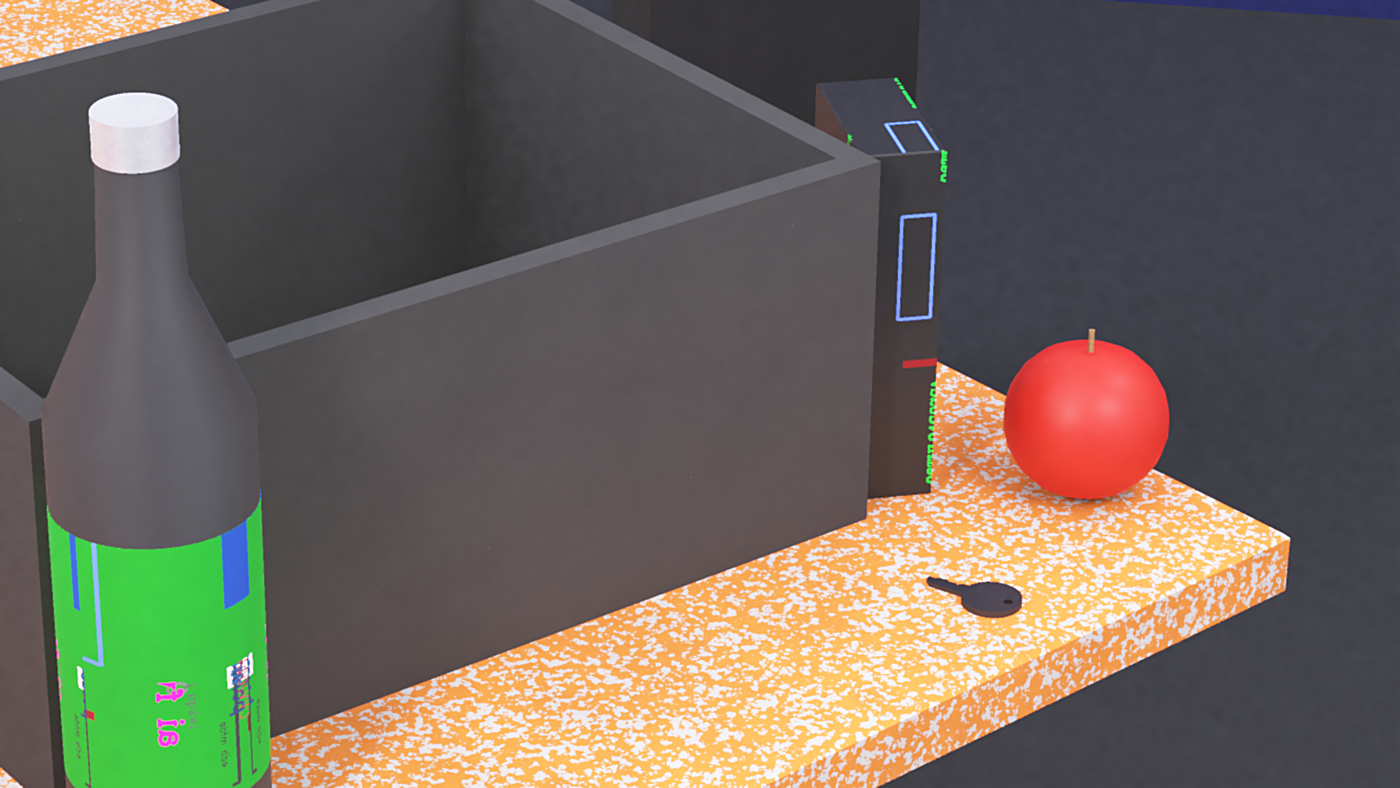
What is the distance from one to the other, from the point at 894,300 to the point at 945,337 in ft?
6.214

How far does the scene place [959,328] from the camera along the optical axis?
3613 mm

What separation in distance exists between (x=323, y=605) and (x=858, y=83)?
358 millimetres

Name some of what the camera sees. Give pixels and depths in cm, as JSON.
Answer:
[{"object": "key", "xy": [982, 597], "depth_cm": 167.0}]

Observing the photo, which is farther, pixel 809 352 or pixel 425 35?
pixel 425 35

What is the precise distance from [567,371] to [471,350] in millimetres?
52

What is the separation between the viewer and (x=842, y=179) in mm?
1647

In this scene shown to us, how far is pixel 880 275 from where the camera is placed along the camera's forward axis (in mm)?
1701

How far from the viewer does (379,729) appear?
157.6cm

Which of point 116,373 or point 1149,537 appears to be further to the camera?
point 1149,537

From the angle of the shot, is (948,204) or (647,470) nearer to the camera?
(647,470)

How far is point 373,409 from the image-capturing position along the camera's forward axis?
5.044 ft

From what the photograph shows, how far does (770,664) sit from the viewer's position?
1625mm

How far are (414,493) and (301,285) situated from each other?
31.9 centimetres

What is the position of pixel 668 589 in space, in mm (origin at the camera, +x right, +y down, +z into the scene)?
(-13, 82, 1675)

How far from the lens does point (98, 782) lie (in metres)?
1.449

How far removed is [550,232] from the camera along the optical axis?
1.854m

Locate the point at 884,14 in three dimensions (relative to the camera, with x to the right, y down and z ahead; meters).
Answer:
(0.152, -0.313, 3.291)
